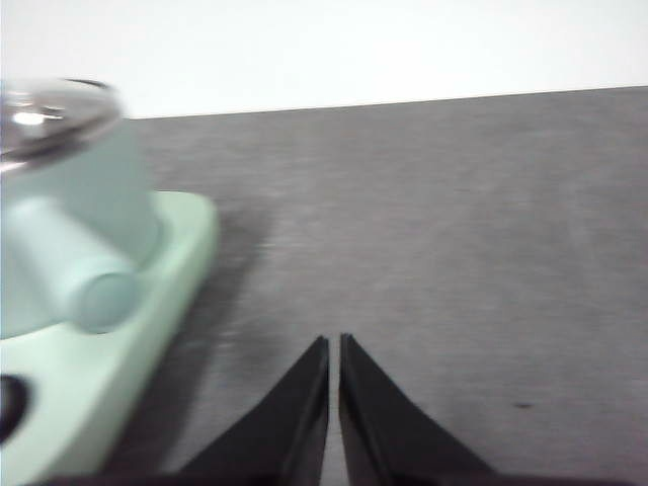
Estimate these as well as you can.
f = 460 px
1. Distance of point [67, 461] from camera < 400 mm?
yes
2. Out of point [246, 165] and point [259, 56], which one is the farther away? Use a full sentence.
Comparing how far point [246, 165] and point [259, 56] are from the camera, the farther is point [259, 56].
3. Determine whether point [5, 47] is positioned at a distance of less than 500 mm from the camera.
no
